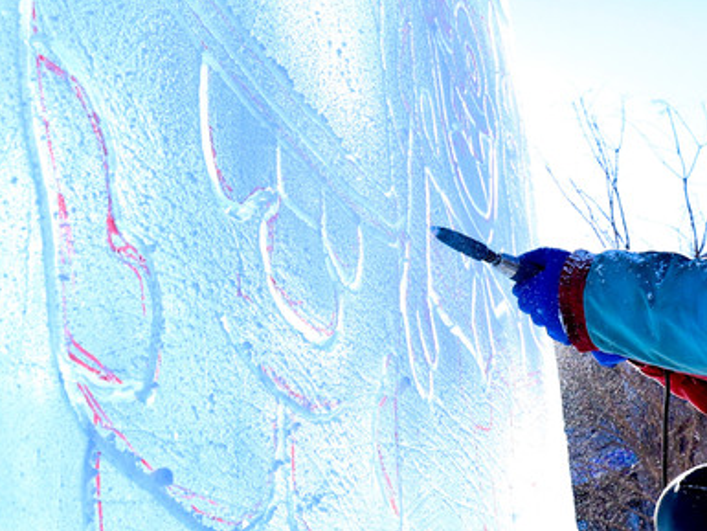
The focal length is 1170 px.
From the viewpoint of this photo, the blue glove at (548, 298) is 1.6 m away.
